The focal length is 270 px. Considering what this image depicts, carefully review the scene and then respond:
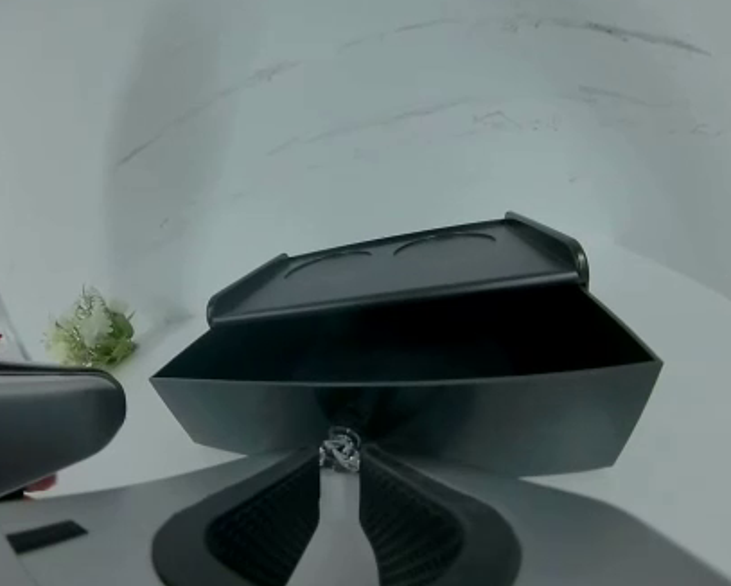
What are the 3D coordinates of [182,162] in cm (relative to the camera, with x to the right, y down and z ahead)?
(-26.1, -19.7, 32.9)

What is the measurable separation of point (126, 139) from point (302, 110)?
0.995 feet

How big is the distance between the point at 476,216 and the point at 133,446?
1.447ft

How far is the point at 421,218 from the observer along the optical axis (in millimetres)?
338

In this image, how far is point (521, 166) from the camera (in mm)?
302

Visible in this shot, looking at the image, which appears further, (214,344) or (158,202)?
(158,202)

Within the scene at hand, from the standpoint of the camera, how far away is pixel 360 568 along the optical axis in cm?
8.3

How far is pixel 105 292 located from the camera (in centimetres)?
42.6

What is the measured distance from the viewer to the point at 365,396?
10.6 centimetres

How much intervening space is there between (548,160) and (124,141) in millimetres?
615

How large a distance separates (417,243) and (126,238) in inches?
19.44

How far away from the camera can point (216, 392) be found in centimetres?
11.9

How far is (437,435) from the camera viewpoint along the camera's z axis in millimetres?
108

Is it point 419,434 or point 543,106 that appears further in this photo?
point 543,106

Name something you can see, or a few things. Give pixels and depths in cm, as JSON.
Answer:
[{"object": "black plastic box", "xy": [405, 265], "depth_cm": 18.1}]

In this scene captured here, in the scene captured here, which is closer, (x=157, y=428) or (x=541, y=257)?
(x=541, y=257)

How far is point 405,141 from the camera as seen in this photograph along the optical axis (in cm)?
30.7

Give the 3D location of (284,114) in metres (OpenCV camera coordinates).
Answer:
(-0.096, -0.226, 0.302)
